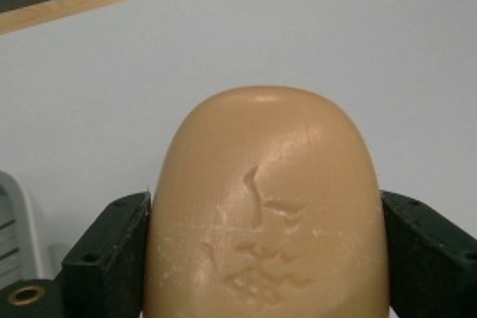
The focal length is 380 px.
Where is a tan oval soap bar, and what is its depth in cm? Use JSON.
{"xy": [265, 296], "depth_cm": 7.5}
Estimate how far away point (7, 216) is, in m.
0.184
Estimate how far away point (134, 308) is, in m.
0.082
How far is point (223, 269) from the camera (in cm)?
7.8
